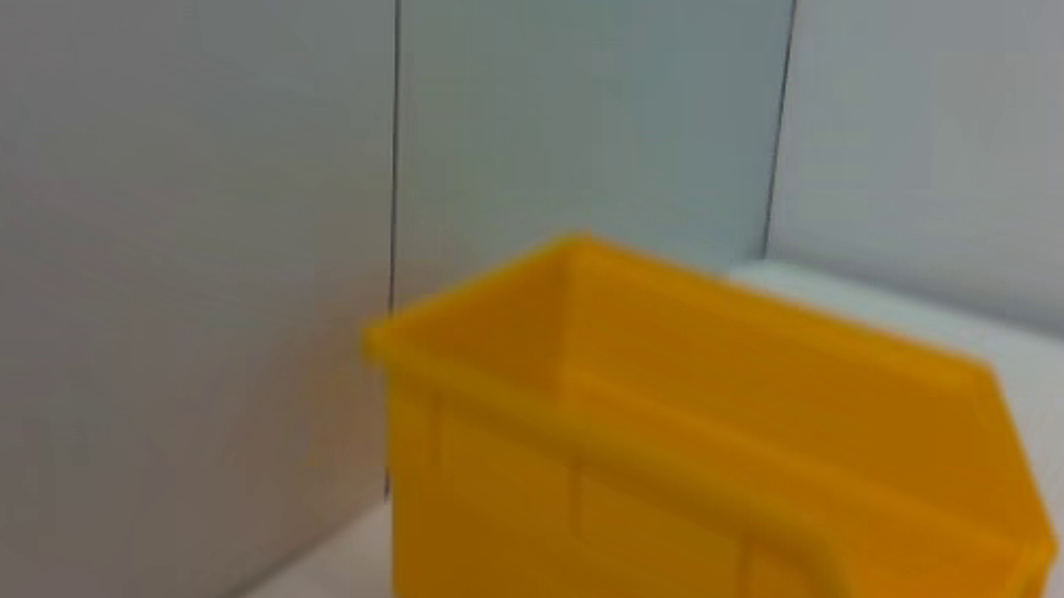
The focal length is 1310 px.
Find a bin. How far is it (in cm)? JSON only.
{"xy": [661, 467], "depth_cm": 41.0}
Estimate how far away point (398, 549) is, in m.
0.514
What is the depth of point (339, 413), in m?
0.558
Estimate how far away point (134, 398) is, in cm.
46.2
